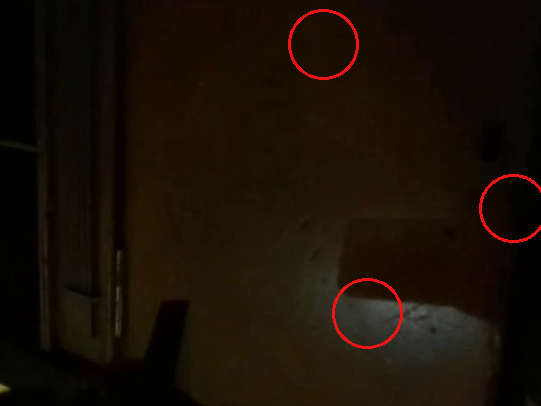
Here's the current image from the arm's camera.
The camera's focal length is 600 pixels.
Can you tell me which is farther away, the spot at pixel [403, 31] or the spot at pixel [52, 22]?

the spot at pixel [52, 22]

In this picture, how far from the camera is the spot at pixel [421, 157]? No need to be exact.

7 inches

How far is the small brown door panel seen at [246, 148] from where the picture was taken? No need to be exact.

8 inches

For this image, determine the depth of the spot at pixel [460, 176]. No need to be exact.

7 inches

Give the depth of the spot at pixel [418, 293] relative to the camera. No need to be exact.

7 inches

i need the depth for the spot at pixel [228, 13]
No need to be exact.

8 inches

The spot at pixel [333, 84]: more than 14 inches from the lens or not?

no

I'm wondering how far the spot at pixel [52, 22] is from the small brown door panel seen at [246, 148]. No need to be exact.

4 inches

